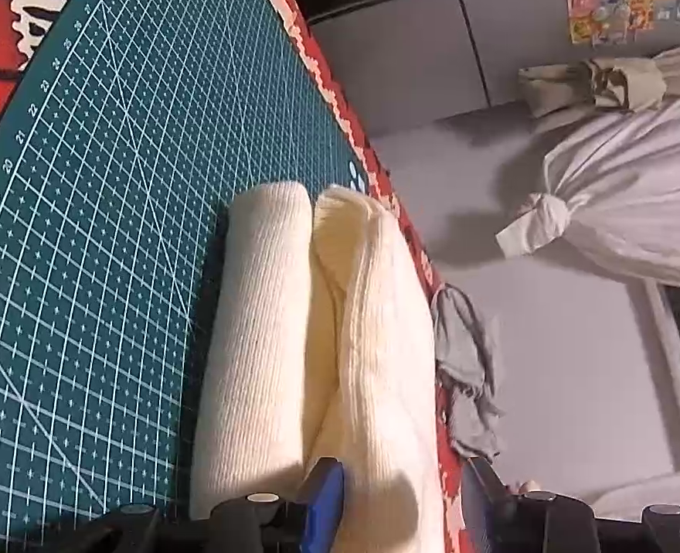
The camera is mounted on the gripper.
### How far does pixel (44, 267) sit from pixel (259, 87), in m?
0.196 m

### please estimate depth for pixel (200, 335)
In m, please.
0.194 m

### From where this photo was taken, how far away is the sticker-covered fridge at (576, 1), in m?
1.433 m

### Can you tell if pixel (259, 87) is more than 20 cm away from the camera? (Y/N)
Y

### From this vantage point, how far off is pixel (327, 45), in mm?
1602 mm

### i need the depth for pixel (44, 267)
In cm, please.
13.1 cm

